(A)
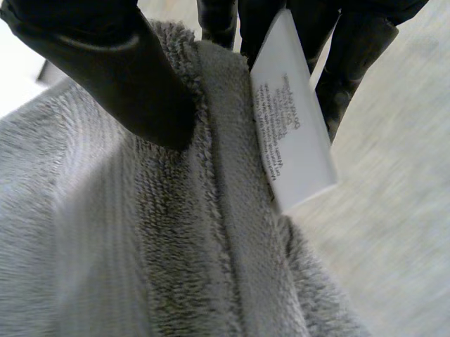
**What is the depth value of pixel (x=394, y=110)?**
20.3 inches

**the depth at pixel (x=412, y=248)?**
19.9 inches

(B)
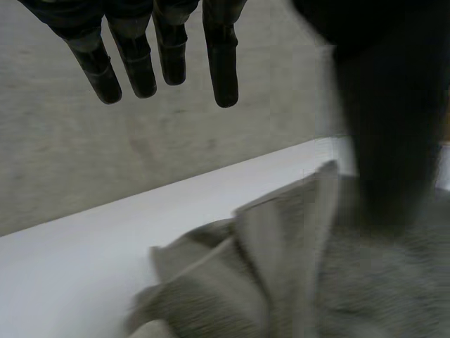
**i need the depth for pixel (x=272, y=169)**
27.4 inches

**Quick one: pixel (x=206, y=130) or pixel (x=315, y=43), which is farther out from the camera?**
pixel (x=315, y=43)

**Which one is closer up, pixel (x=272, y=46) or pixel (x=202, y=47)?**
pixel (x=202, y=47)

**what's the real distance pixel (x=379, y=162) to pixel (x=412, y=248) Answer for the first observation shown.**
6.5 inches

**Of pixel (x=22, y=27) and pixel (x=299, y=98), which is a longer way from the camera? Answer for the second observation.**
pixel (x=299, y=98)

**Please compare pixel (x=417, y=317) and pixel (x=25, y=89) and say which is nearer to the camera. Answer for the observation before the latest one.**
pixel (x=417, y=317)

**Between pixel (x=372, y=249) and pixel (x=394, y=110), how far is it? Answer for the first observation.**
10.5 inches

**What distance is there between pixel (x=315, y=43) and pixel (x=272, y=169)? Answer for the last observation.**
19.3 inches

